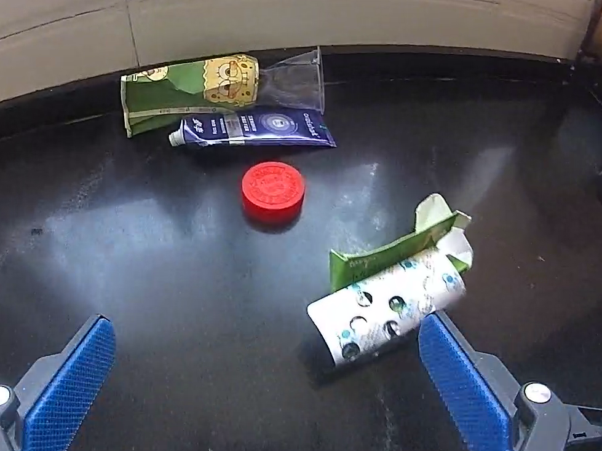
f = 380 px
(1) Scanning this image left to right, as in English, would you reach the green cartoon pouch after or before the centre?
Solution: Before.
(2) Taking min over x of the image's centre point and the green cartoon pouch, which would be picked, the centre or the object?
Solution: The object.
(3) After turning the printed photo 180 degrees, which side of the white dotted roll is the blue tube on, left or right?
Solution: Right.
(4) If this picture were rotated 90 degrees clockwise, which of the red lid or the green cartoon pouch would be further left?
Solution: The red lid.
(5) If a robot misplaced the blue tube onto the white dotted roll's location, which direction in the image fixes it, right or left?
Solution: Left.
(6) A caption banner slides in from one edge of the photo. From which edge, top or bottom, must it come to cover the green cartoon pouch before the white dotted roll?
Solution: Top.
